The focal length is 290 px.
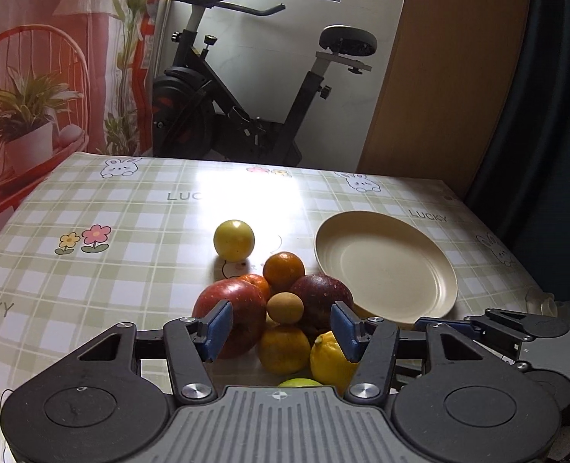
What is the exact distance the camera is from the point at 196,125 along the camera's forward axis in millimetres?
1147

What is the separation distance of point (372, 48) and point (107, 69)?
32.66 inches

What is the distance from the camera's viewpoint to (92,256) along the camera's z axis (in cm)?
27.7

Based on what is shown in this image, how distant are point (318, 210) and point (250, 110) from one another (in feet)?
3.588

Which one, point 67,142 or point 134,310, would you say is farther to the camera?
point 67,142

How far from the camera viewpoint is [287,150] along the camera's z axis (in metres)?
1.107

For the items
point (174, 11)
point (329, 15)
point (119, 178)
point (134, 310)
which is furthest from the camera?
point (174, 11)

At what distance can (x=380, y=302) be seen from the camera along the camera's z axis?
29.9 centimetres

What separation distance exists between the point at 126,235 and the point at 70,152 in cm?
44.6

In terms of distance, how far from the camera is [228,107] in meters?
1.069

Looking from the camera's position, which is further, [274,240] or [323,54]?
[323,54]

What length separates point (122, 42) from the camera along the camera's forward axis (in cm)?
64.7

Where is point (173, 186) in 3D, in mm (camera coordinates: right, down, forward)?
(-173, -70, 419)

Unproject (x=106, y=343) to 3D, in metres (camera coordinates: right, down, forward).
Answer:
(-0.059, 0.037, 0.076)

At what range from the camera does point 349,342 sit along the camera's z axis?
0.107 metres

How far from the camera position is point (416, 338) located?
0.096 meters

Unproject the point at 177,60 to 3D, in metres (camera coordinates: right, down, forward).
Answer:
(-0.457, -0.738, 1.007)

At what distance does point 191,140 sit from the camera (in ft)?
3.906

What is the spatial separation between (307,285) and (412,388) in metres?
0.185

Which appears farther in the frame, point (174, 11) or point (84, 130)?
point (174, 11)

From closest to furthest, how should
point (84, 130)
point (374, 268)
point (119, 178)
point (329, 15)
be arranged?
point (374, 268)
point (119, 178)
point (84, 130)
point (329, 15)

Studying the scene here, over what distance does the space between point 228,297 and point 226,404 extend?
0.155 meters

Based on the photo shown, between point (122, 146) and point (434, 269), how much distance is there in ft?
3.304
